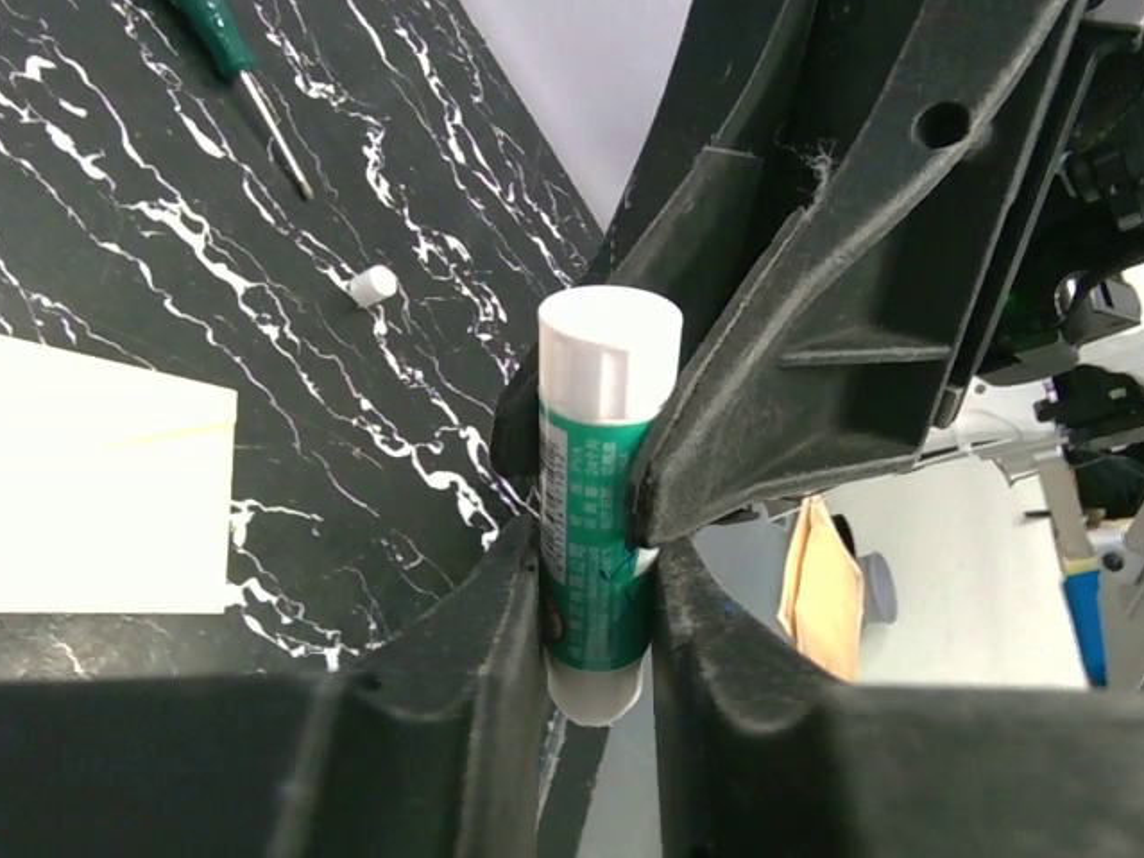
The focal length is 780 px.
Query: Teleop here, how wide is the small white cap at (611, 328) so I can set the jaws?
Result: 1.9 centimetres.
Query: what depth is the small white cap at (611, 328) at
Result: 10.1 centimetres.
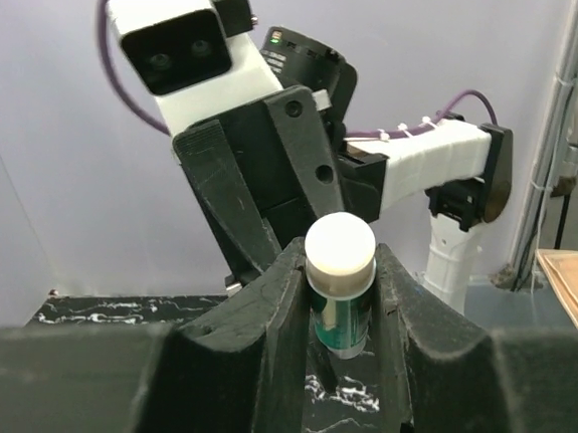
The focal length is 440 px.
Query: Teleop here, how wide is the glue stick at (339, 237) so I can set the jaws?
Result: 1.5 centimetres.
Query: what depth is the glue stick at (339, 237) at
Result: 11.0 centimetres.
